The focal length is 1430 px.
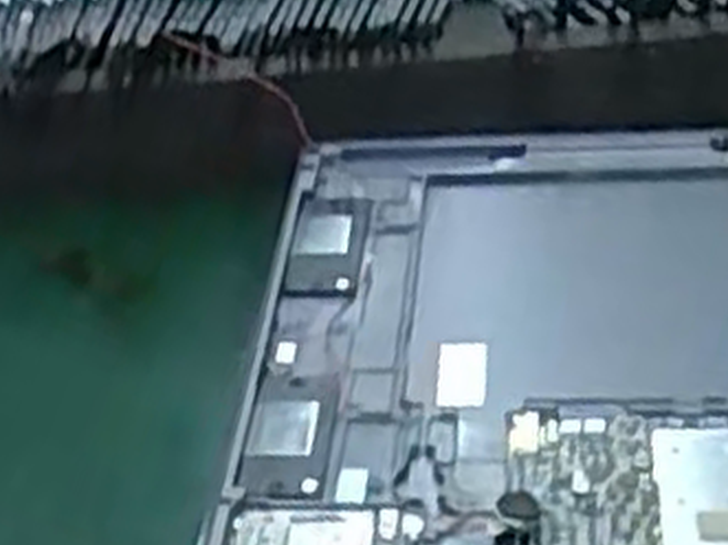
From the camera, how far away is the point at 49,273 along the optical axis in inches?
16.22

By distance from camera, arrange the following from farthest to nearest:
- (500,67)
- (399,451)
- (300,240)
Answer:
(500,67), (300,240), (399,451)

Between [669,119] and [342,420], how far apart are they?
141 millimetres

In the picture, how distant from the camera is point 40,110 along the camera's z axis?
1.351 ft

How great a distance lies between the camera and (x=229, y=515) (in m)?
0.297

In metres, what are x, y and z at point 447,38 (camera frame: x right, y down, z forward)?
(0.025, -0.071, 0.426)

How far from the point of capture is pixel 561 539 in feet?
0.935

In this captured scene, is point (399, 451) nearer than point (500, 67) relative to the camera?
Yes

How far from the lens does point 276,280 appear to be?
0.358m

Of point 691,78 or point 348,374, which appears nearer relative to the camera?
point 348,374

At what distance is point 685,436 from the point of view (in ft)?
0.998

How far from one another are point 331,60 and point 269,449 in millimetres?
141

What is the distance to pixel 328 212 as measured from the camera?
14.93 inches

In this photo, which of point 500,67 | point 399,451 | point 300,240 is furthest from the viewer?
point 500,67

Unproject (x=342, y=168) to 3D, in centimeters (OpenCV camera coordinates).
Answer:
(-0.6, -2.9, 39.0)

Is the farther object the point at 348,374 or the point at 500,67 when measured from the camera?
the point at 500,67

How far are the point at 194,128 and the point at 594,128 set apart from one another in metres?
0.117

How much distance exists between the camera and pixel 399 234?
0.377 meters

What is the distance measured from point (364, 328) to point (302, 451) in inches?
1.71

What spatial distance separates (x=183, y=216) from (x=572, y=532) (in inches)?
6.76

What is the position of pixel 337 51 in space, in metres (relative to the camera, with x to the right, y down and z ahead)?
(-0.008, -0.064, 0.411)

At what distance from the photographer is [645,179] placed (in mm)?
388

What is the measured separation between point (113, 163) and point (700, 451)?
0.201 m
